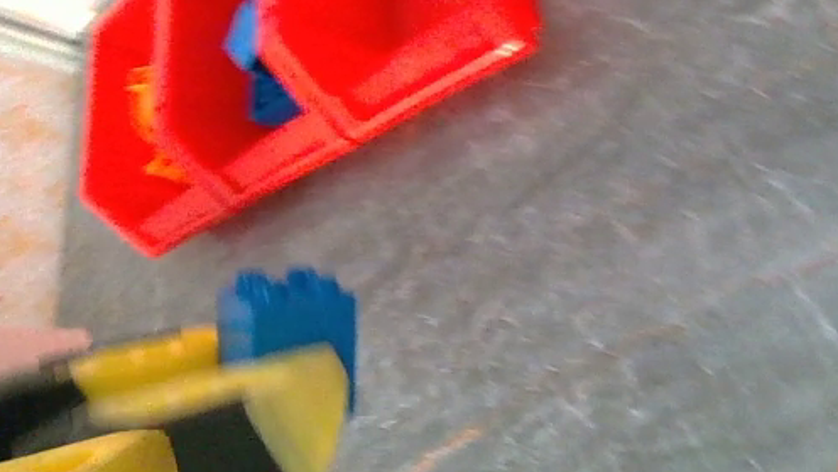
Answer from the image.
With the camera's rightward direction counted as positive, is the sideways correction the gripper needs to line up with the blue brick @ (267, 317) positive or negative?

Negative.

Suppose a hand presses on the camera-view left side of the blue brick @ (267, 317) and shoves it sideways; will the blue brick @ (267, 317) go away from the gripper or toward the gripper?

Toward the gripper.

